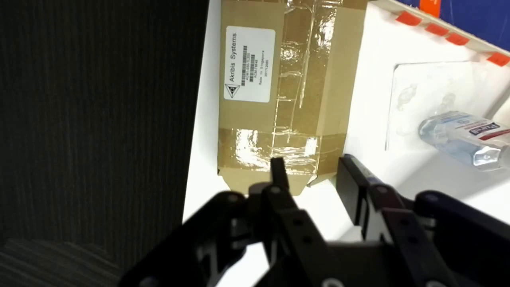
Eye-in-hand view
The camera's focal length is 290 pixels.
**Estimate the distance between the camera and the brown box at [284, 120].**
346 mm, roughly.

**Does a 100 mm opening suffice to grasp the white label at [250, 41] across its width? (Y/N)**
Y.

**Need to know how long the white label at [250, 41] is before moving on.**
78 mm end to end.

**Find the depth of the white label at [250, 41].**
Looks like 303 mm.

